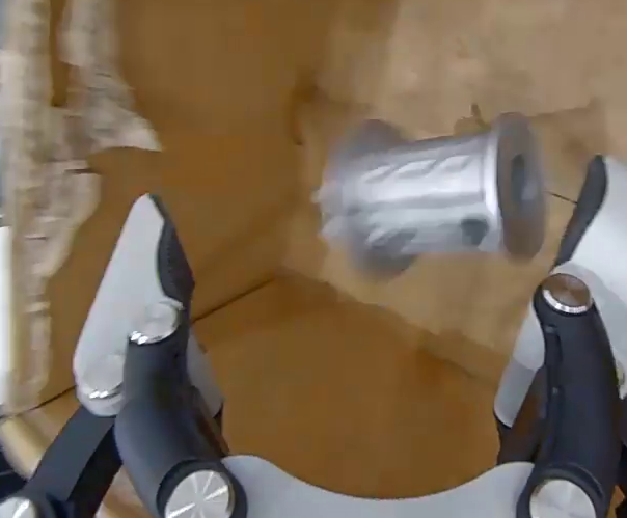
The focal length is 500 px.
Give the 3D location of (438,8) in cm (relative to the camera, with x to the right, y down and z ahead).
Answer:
(5.4, -11.4, 21.2)

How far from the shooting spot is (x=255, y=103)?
0.221 meters

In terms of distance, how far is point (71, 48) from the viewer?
0.481 ft

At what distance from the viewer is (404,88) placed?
23.4 centimetres

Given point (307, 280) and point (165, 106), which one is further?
point (307, 280)

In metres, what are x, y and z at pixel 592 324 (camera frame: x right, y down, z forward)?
(0.045, 0.012, 0.079)

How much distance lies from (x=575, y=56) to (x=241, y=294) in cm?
20.6

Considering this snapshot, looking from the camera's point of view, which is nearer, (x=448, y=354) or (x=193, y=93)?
(x=193, y=93)

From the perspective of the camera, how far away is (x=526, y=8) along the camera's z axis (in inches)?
7.52

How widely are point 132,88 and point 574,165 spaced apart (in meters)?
0.176

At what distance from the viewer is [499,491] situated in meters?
0.065

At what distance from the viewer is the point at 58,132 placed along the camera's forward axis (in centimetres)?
15.6

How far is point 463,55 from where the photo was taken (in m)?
0.213

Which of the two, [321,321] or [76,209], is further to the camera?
[321,321]

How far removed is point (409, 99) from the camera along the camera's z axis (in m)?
0.234

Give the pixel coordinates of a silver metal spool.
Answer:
(430, 205)

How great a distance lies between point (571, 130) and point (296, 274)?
176mm

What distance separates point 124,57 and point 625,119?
0.190m
